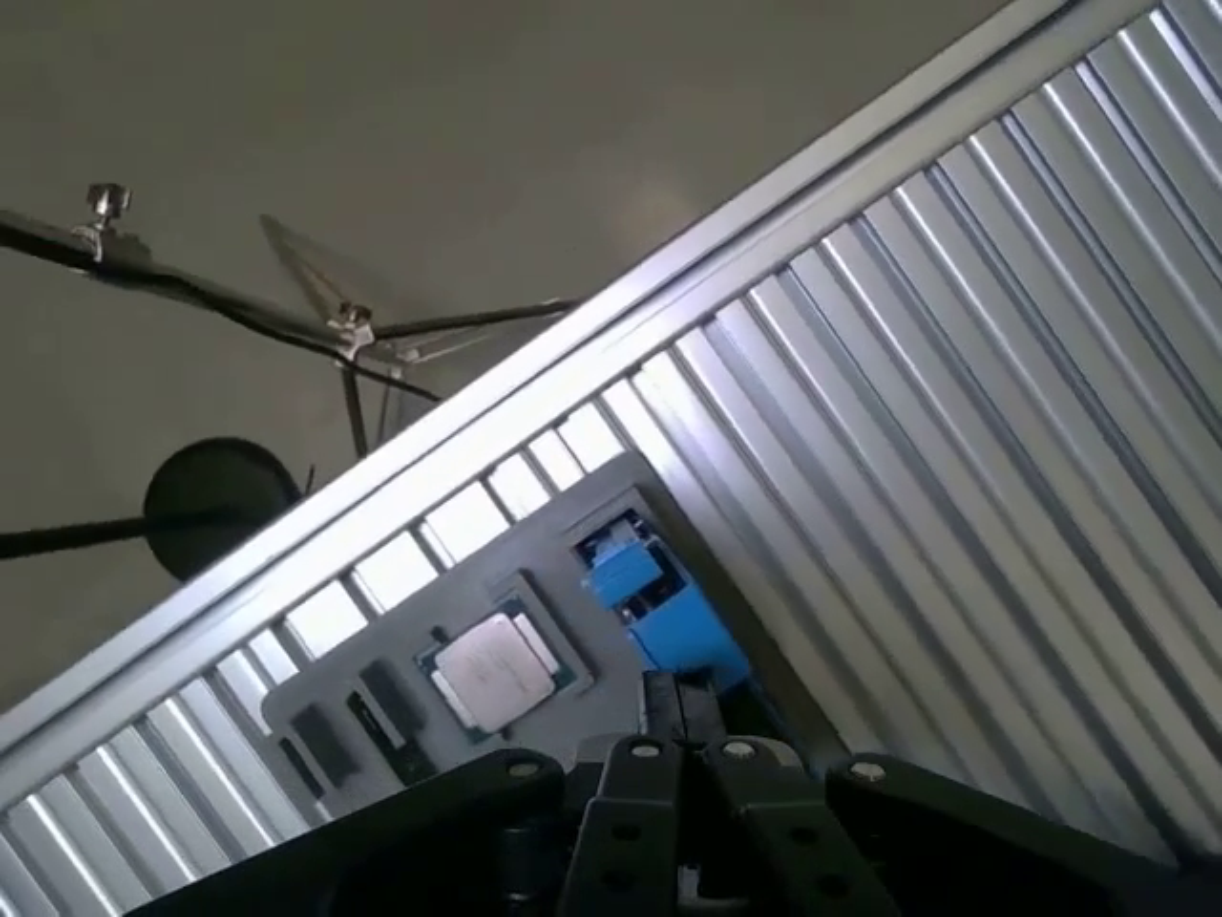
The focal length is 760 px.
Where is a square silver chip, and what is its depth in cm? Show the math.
Position in the image: (489, 667)
Edges: (463, 632), (518, 715)
Apparent size = sqrt((518 - 463)^2 + (715 - 632)^2) = 100 px
Physical size: about 4.3 cm
Depth = focal length * physical size / apparent size = 760 * 4.3 / 100 = 32.7 cm
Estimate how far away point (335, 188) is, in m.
1.128
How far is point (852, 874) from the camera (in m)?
0.086
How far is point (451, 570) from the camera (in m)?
0.334
